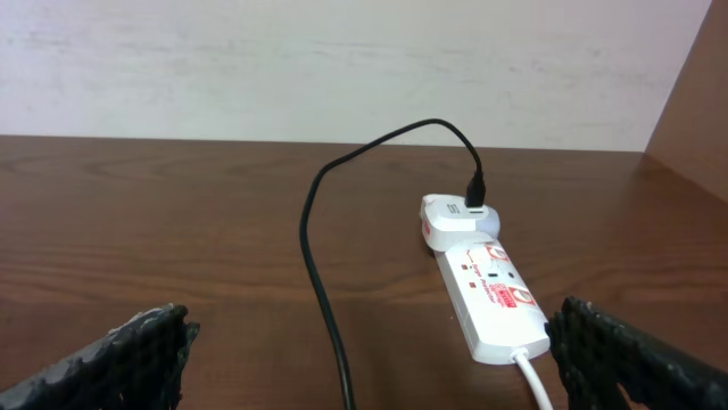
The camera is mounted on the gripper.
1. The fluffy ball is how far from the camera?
not in view
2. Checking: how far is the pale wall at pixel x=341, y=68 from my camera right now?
about 552mm
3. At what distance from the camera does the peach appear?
not in frame
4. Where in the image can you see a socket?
x=489, y=290
